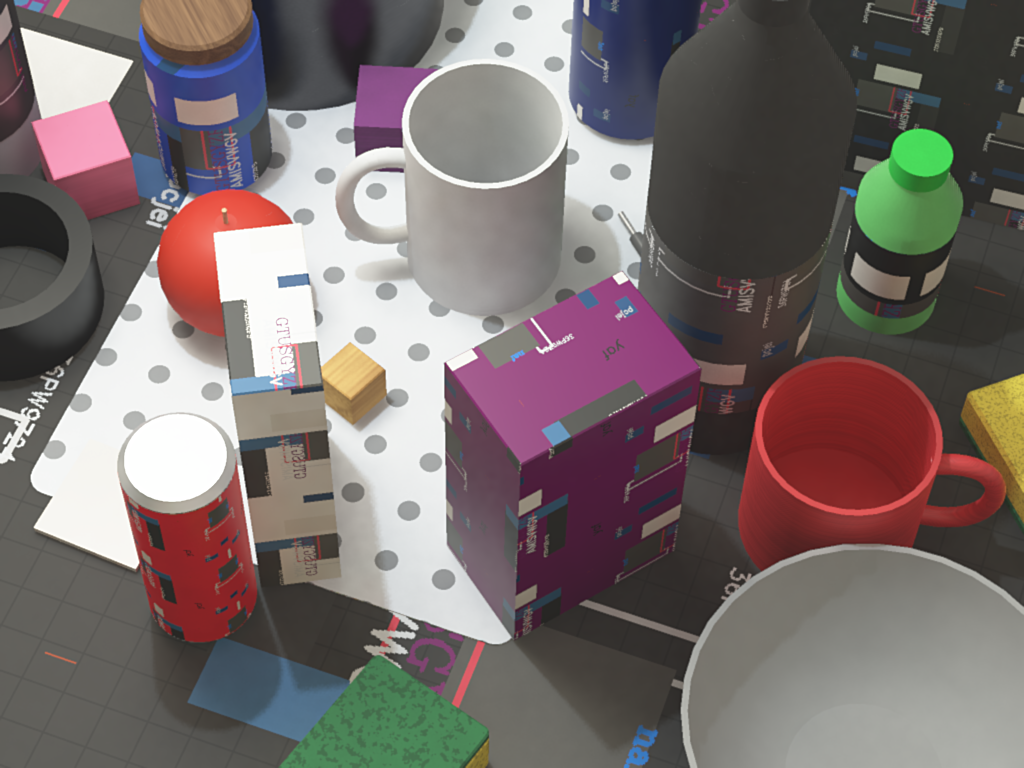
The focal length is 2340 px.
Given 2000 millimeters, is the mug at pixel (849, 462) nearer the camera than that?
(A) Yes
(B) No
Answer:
A
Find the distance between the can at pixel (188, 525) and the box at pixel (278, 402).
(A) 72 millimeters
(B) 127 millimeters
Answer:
A
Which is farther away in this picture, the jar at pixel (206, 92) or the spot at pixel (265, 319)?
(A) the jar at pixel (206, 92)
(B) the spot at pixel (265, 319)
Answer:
A
